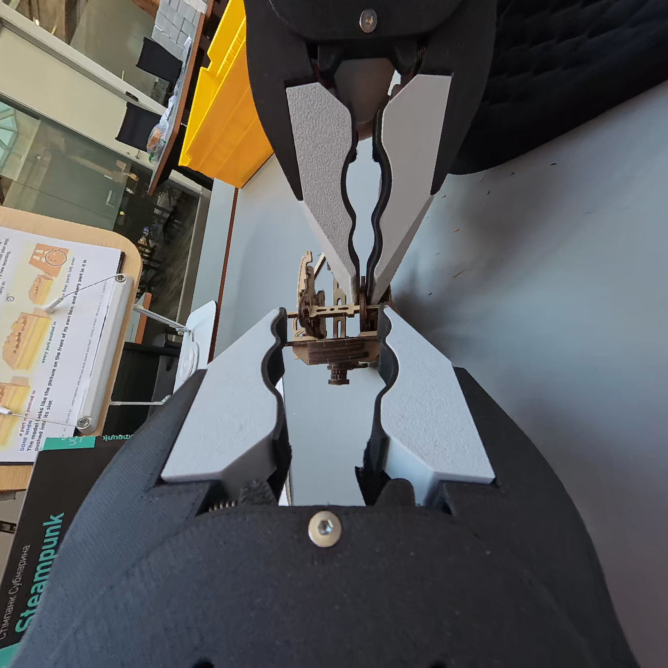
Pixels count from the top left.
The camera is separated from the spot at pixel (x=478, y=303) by 6 in.
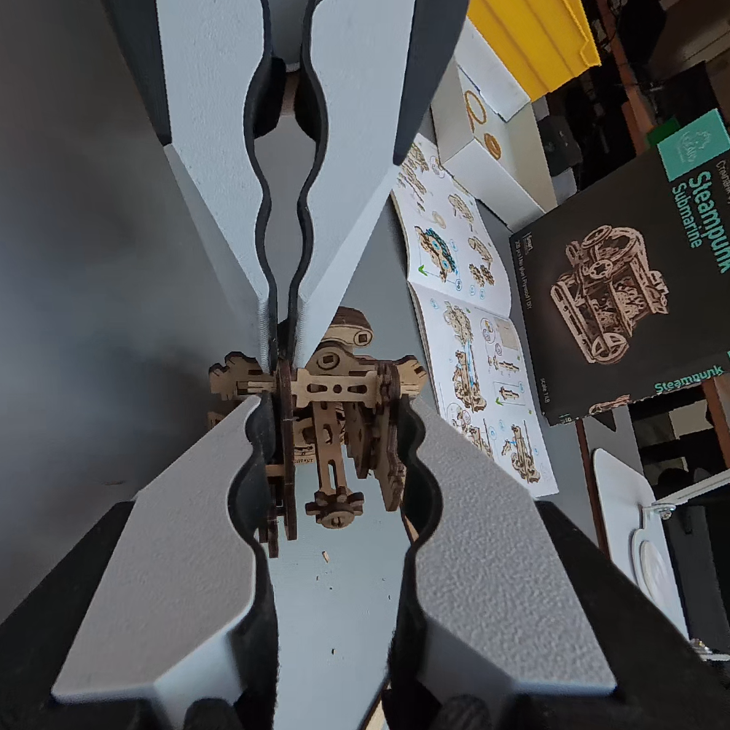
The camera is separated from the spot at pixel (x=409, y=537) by 10 in.
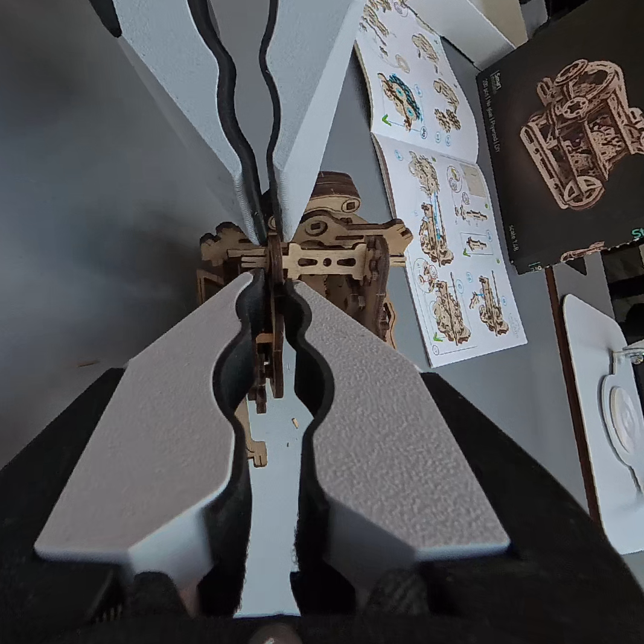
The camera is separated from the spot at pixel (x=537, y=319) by 17 in.
